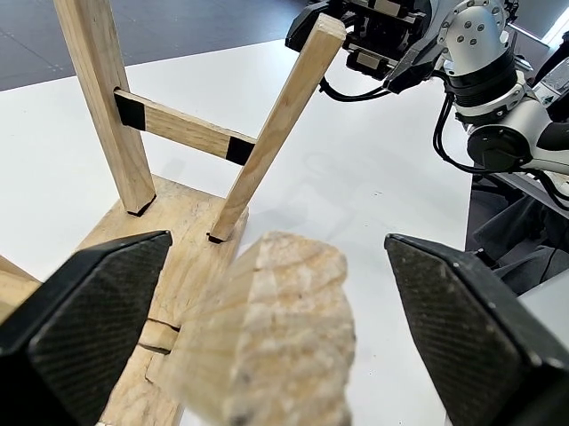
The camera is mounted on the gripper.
Prompt: Could you figure out which of pixel <102, 22> and the thin crossbar seen at <183, 131> is farther away?
Response: the thin crossbar seen at <183, 131>

Prompt: In the actual world, the thin crossbar seen at <183, 131> is how far from pixel <499, 89>?
Response: 32.3 cm

Prompt: Which of the two, pixel <36, 128> or pixel <119, 365>, is further from the camera?
Response: pixel <36, 128>

